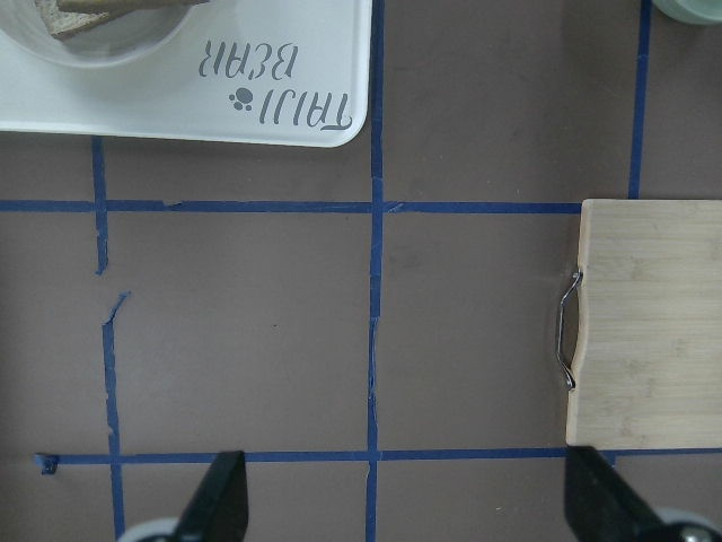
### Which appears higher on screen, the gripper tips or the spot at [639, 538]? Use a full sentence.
The gripper tips are higher in the image.

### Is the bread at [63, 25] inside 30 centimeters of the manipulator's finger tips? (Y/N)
N.

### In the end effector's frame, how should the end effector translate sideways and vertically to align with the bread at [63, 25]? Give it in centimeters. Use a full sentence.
The in-plane displacement from the gripper axis to the bread at [63, 25] amounts to 25.2 centimeters to the left and 22.4 centimeters up.

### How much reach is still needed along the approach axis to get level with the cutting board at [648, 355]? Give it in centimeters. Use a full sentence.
Along the gripper's pointing direction, the cutting board at [648, 355] lies ahead of the fingertips by 32.2 centimeters.

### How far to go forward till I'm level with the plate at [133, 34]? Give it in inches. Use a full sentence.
The fingertips would come level with the plate at [133, 34] after a forward move of 11.9 inches.

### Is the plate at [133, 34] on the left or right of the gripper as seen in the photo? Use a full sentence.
To line up with the plate at [133, 34], the gripper must shift left.

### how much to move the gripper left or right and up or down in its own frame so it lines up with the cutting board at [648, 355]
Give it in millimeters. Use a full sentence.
The in-plane displacement from the gripper axis to the cutting board at [648, 355] amounts to 251 millimeters to the right and 56 millimeters down.

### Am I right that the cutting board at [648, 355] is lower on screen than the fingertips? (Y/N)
N.

